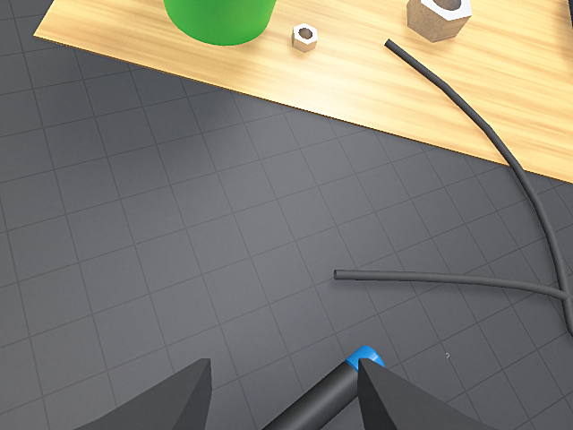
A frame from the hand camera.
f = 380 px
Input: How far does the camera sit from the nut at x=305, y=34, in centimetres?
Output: 21.3 cm.
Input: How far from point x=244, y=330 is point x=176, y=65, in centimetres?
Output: 13.4 cm.
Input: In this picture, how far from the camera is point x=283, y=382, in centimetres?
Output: 15.0 cm.
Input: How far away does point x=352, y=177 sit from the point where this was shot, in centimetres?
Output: 19.0 cm.
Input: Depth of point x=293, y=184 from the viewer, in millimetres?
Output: 183 mm.
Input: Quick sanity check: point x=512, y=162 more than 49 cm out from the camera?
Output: No.
